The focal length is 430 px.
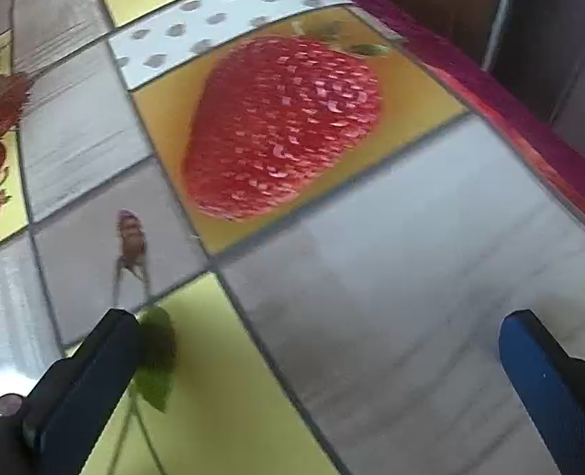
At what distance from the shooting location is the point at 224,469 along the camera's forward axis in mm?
99

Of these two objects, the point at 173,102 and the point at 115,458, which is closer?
the point at 115,458

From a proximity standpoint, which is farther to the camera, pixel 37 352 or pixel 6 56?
pixel 6 56

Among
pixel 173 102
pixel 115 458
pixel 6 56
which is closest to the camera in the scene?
pixel 115 458

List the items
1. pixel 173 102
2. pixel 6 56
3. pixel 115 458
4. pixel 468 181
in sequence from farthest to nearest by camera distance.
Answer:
pixel 6 56
pixel 173 102
pixel 468 181
pixel 115 458

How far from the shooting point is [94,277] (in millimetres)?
124

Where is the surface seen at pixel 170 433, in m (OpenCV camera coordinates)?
(-0.033, 0.053, 0.103)

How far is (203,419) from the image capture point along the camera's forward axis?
10.5 centimetres

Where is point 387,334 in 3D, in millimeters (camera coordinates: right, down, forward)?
(25, 26, 111)

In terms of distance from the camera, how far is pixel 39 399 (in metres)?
0.070

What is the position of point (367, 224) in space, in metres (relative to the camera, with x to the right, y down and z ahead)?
(0.022, -0.004, 0.125)

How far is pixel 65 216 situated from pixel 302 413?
101mm

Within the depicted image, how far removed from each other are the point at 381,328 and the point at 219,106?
3.74 inches

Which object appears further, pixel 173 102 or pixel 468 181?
pixel 173 102

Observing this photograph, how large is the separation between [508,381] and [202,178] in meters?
0.112

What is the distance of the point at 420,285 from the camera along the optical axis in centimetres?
11.6

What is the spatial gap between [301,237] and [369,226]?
2.0 centimetres

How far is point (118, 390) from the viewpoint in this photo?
3.73 inches

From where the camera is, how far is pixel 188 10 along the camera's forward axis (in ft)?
0.585

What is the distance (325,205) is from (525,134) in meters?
0.079

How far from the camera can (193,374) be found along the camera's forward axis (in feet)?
0.362

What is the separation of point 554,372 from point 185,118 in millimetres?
140

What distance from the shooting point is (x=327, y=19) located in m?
0.168
